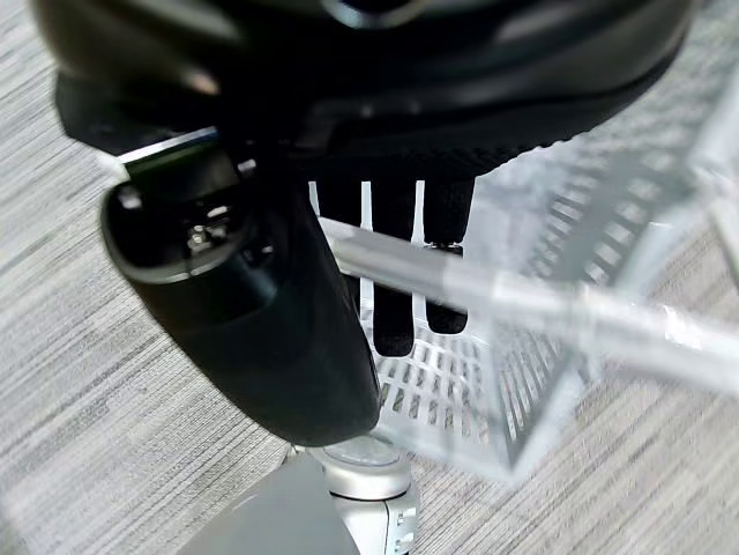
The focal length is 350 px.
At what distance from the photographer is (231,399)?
79 mm

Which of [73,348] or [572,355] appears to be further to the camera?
[73,348]

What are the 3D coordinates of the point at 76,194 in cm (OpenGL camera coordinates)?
(-60.9, 19.8, -72.4)

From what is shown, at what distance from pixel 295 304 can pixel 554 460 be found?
63.1cm

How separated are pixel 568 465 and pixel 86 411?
2.673 feet

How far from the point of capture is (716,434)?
1.770ft

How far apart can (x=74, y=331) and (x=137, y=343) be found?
0.130 m

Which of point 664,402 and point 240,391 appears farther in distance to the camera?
point 664,402

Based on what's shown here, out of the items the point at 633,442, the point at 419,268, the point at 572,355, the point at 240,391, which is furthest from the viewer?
the point at 633,442

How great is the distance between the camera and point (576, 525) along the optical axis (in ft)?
1.708

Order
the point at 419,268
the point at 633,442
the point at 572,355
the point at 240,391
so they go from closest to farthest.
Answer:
1. the point at 240,391
2. the point at 419,268
3. the point at 572,355
4. the point at 633,442

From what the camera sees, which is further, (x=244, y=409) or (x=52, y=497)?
(x=52, y=497)

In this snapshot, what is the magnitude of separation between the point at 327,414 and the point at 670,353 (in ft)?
0.574

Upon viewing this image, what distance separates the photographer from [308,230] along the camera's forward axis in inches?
2.48

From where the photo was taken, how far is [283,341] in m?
0.065

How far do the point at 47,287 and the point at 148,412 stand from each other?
0.332 meters

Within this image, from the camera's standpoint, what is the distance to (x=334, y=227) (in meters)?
0.108

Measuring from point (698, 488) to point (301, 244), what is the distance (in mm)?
764

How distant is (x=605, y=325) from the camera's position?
0.543 ft

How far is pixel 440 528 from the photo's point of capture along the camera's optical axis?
20.84 inches

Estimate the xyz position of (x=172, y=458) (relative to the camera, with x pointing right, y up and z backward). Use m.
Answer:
(-0.327, -0.283, -0.582)

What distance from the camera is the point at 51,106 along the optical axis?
2.607ft

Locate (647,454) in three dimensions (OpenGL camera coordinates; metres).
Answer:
(0.437, -0.259, -0.538)
